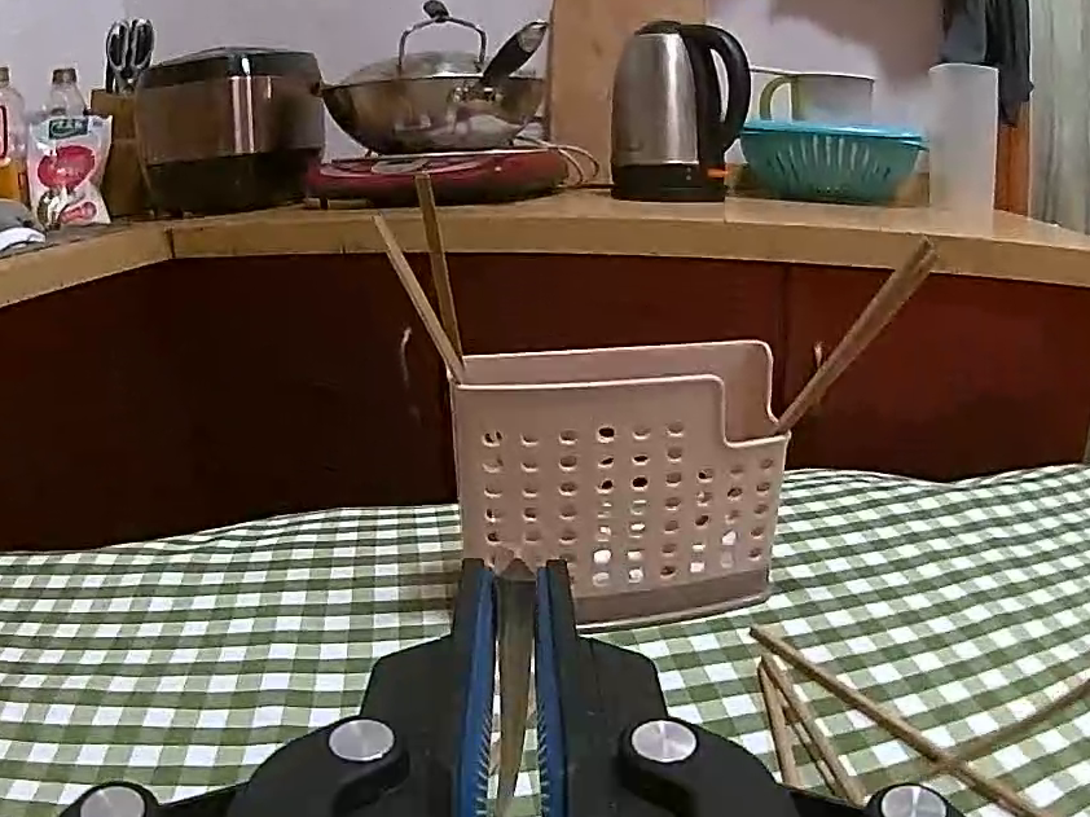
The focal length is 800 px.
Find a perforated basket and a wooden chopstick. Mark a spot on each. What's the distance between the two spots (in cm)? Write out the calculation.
Perforated basket: at (633, 468), depth ≈ 40.4 cm
Wooden chopstick: at (921, 257), depth ≈ 36.2 cm
Offset in the image plane ≈ 17.9 cm
Depth offset = 40.4 − 36.2 = 4.2 cm
Straight-line distance = √(offset in the image plane² + depth offset²) = √(17.9² + 4.2²) = 18.4 cm
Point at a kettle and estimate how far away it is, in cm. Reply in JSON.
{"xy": [677, 117], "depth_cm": 92.2}
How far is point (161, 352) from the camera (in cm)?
91.8
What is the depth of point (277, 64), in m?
1.024
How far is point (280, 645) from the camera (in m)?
0.416
